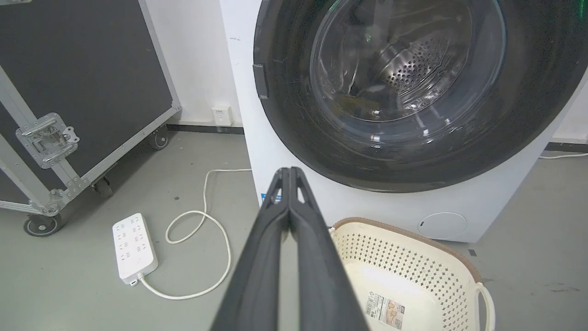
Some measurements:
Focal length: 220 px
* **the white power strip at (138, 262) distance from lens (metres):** 0.619
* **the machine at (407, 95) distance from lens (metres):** 0.436
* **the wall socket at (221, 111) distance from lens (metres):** 1.152
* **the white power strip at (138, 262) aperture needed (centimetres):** 10.6
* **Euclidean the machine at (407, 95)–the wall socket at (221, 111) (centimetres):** 93.4
